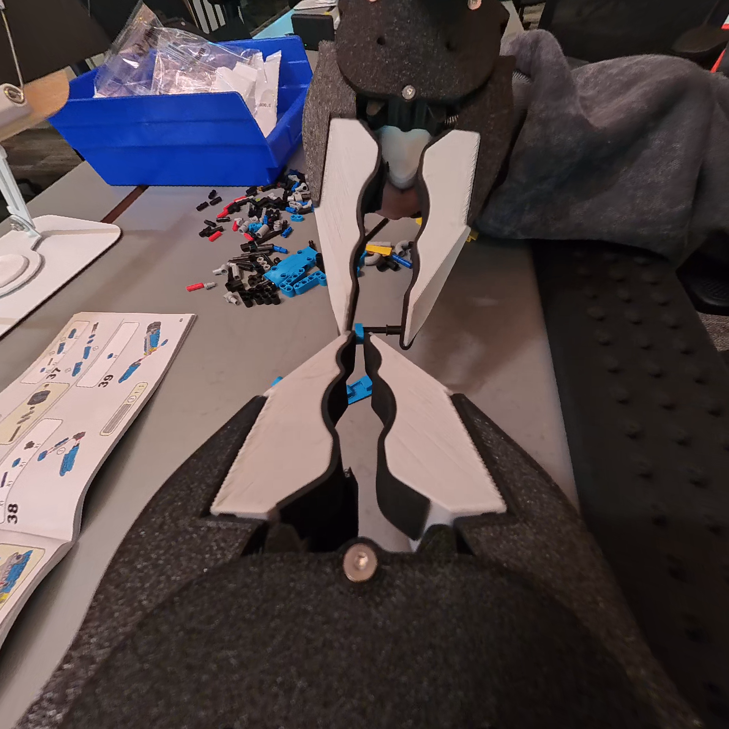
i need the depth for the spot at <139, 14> 0.409 m
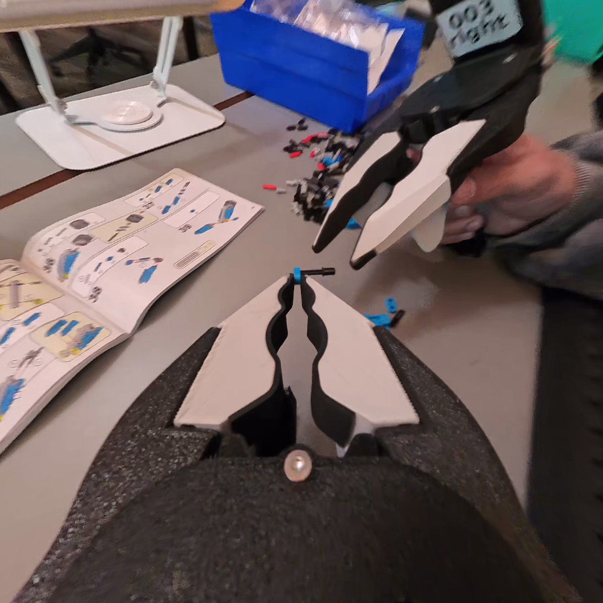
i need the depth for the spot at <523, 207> 0.198 m
